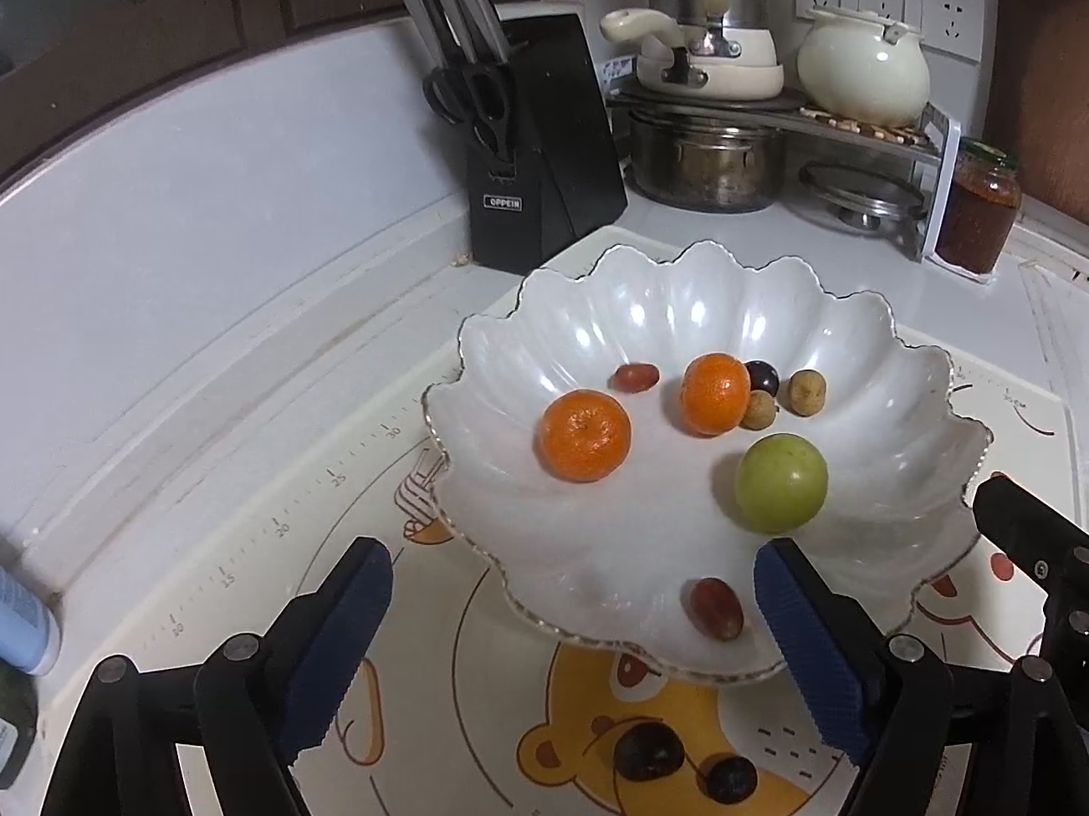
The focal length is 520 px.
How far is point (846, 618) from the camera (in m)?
0.079
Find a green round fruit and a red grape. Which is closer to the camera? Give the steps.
Green round fruit: at (780, 482), depth: about 22.2 cm
Red grape: at (634, 378), depth: about 31.7 cm
Depths: 22.2 < 31.7
Closer: green round fruit
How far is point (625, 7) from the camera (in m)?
0.531
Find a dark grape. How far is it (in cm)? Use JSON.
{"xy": [761, 376], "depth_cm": 30.0}
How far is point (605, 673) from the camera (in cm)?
20.8
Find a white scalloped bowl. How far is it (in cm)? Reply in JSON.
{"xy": [688, 305], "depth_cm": 34.1}
